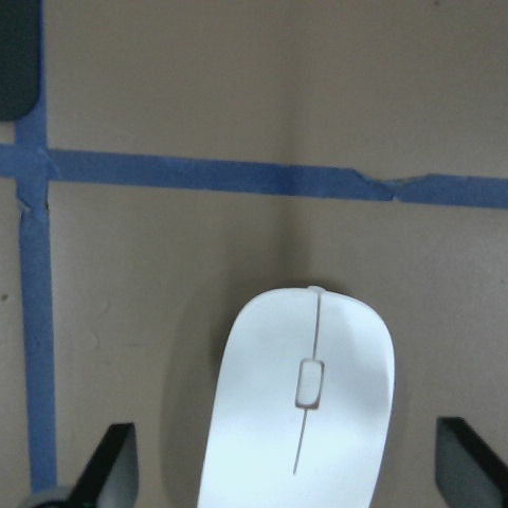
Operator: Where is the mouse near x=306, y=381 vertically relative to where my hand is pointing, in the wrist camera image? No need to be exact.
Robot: 2 cm up
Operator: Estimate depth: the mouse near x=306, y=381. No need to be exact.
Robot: 15 cm
